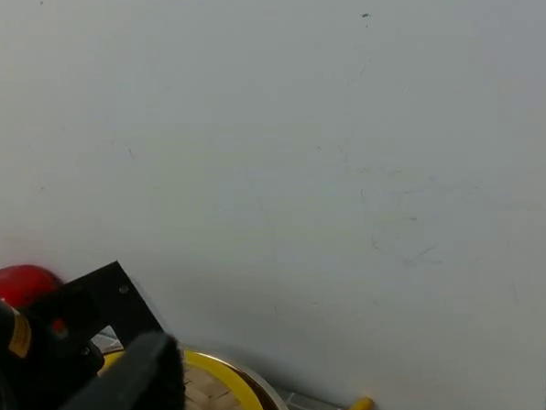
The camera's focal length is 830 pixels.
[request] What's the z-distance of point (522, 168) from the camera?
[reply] 560 mm
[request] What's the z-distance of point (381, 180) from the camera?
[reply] 621 mm
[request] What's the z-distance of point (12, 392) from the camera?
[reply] 496 mm
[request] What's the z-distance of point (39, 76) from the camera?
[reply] 719 mm
